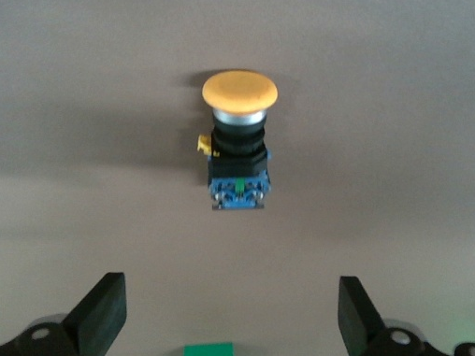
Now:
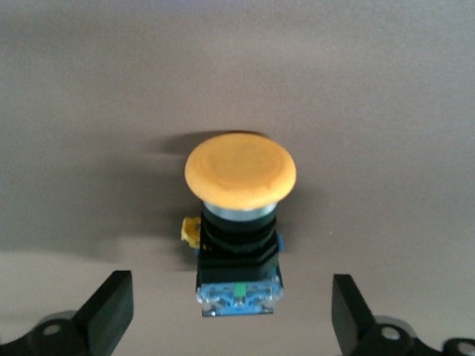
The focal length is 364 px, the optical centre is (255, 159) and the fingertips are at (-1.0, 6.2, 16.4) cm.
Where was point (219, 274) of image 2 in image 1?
[225, 171]
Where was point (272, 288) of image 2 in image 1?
[263, 185]
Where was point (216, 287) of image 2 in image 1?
[223, 182]
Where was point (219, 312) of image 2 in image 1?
[224, 205]
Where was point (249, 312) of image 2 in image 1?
[246, 206]
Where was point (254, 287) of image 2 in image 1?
[250, 183]
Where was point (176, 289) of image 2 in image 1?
[191, 202]
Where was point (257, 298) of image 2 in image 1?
[252, 194]
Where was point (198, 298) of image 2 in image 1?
[209, 193]
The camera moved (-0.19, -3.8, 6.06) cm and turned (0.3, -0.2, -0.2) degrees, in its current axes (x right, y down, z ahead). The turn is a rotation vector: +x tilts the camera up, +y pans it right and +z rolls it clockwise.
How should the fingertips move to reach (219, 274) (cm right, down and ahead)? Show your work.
Same point in image 1: (225, 171)
Lens distortion: small
With the camera's turn undone = (225, 171) rotated by (-0.3, 0.2, 0.2) degrees = (226, 173)
Shift in y = 173 - 274 = -101 px
Pixels from centre = 173 - 159 = 14 px
Depth = (focal length * move down - pixels from centre * move ahead) / shift = (364 * (-3.8) - 14 * 6.06) / (-101) = (-1383.2 - 84.84) / (-101) = -1468.04 / (-101) = 14.5 cm
Right of the camera = (x - centre x) * depth / focal length = (219 - 255) * 14.5 / 364 = -1.4 cm
Down from the camera = (y - centre y) * depth / focal length = (274 - 159) * 14.5 / 364 = 4.6 cm
Offset = (right, down, depth) - fingertips = (-1.4, 4.6, 14.5) - (-1.0, 6.2, 16.4) = (-0.4, -1.6, -1.9) cm
Between the fingers? maybe
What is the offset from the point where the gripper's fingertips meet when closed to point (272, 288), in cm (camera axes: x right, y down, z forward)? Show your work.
Same point in image 1: (263, 185)
Lens distortion: small
With the camera's turn undone = (263, 185) rotated by (-0.3, 0.2, 0.2) degrees = (264, 187)
Shift in y = 187 - 288 = -101 px
Pixels from centre = 187 - 159 = 28 px
Depth = (focal length * move down - pixels from centre * move ahead) / shift = (364 * (-3.8) - 28 * 6.06) / (-101) = (-1383.2 - 169.68) / (-101) = -1552.88 / (-101) = 15.4 cm
Right of the camera = (x - centre x) * depth / focal length = (272 - 255) * 15.4 / 364 = 0.7 cm
Down from the camera = (y - centre y) * depth / focal length = (288 - 159) * 15.4 / 364 = 5.5 cm
Offset = (right, down, depth) - fingertips = (0.7, 5.5, 15.4) - (-1.0, 6.2, 16.4) = (1.7, -0.7, -1.0) cm
Between the fingers? yes
